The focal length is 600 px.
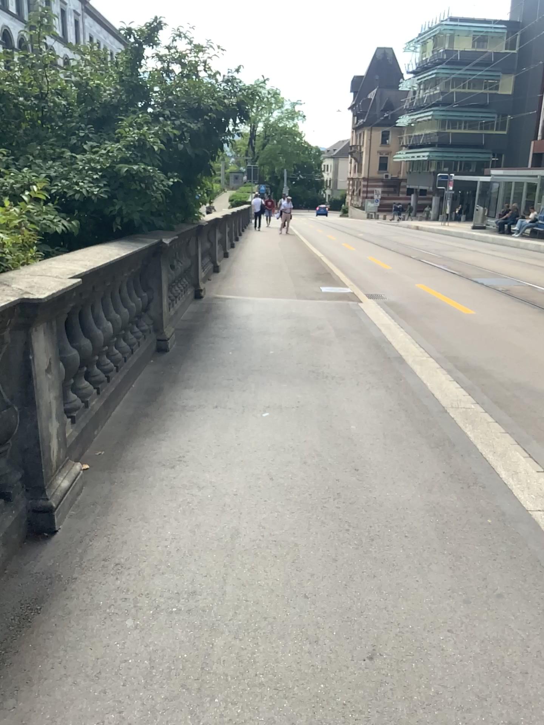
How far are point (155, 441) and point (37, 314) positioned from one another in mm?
1472

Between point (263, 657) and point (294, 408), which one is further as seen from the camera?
point (294, 408)

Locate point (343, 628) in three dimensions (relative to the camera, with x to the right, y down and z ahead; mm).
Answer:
(253, 965, 2121)

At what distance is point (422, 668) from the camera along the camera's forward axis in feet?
6.44

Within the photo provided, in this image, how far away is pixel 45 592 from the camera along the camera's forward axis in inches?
88.7

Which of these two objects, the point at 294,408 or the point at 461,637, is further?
the point at 294,408

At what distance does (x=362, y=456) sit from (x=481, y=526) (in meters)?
0.89

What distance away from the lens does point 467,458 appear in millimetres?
3654

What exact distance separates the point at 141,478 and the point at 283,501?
0.76 meters

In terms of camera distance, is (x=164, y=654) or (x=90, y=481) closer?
(x=164, y=654)

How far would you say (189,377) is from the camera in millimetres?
4898

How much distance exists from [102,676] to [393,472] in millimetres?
1991

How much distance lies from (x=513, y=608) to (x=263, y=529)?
1.07 metres

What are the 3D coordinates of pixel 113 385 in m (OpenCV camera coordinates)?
(-1.02, 0.20, 3.91)

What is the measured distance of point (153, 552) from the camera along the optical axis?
2525mm

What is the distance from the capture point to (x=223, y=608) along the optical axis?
2195mm

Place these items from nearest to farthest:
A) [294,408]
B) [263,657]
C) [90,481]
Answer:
[263,657] < [90,481] < [294,408]

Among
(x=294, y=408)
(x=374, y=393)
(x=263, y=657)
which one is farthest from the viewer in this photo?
(x=374, y=393)

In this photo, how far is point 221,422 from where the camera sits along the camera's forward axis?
4.01 meters

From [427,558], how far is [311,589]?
576 millimetres

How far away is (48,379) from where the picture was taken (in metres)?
2.60

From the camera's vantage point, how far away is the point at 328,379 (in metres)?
4.85

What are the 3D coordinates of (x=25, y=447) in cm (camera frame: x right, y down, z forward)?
(-99, 38, 244)
